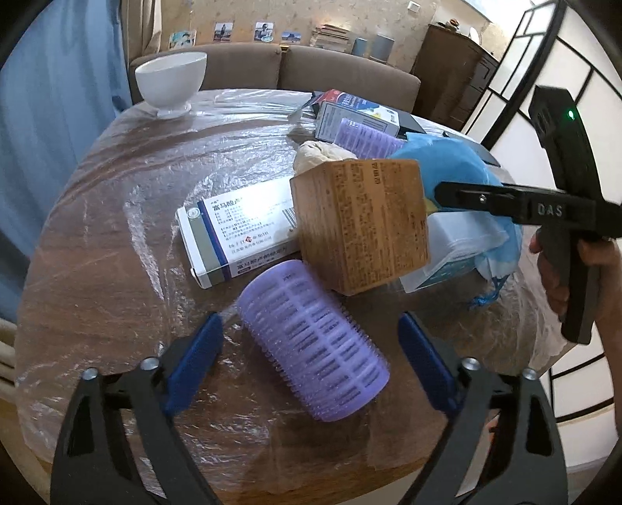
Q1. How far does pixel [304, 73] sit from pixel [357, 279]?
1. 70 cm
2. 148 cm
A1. 2

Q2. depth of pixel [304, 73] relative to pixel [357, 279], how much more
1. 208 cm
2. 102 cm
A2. 2

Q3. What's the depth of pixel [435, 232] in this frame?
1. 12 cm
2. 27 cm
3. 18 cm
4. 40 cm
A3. 1

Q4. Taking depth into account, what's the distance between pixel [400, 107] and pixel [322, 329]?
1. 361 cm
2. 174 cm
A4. 2

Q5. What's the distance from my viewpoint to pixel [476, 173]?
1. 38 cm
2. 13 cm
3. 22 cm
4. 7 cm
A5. 2

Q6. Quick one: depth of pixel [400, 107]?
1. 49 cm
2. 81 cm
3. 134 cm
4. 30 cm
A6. 3

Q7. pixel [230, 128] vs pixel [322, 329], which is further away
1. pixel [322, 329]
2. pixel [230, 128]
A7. 2

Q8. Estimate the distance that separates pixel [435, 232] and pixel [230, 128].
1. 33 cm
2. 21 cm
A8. 2

